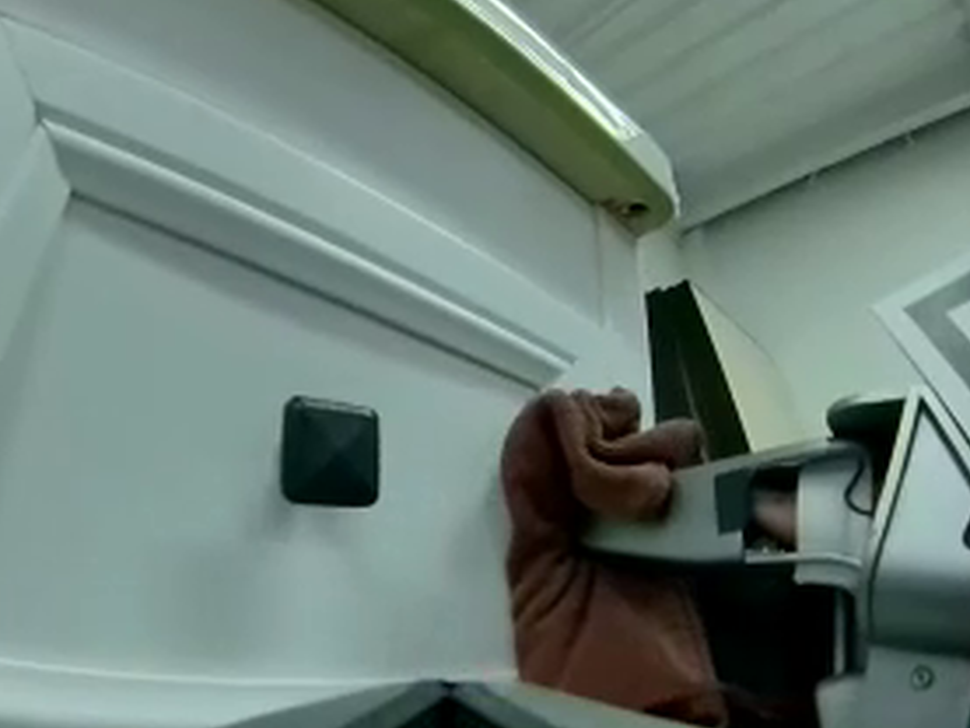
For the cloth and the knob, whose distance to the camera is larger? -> the cloth
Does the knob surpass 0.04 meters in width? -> no
